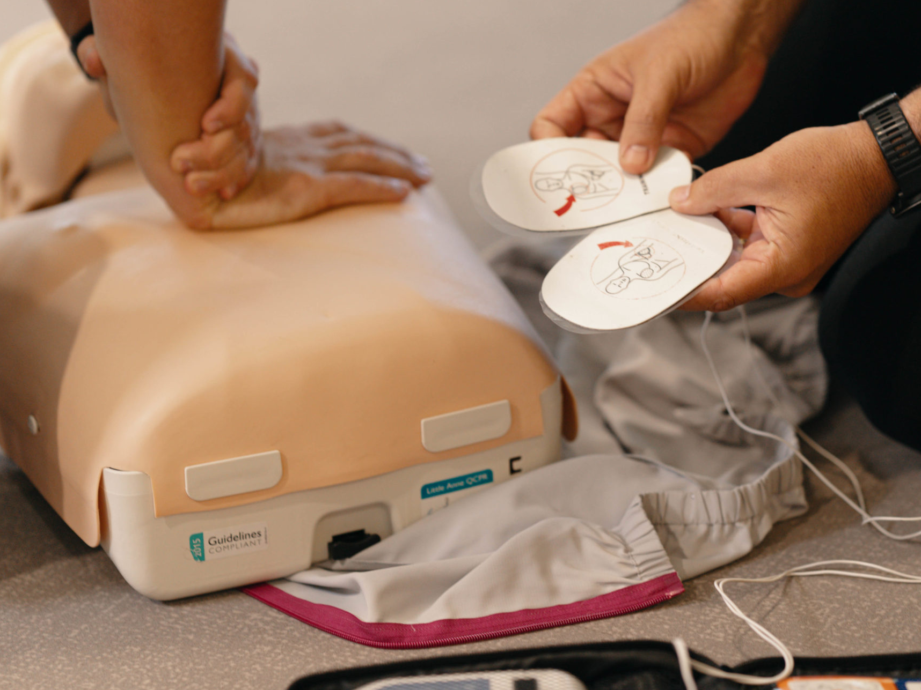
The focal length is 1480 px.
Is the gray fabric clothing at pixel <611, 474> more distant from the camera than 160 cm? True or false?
False.
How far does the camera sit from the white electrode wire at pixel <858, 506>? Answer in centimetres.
106.7 cm.
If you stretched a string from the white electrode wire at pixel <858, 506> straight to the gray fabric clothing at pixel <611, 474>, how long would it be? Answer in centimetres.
18.3 cm.
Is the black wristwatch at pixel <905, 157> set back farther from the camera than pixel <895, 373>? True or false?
False.
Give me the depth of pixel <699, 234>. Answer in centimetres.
97.8 cm.
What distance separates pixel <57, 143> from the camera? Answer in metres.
1.254 m.
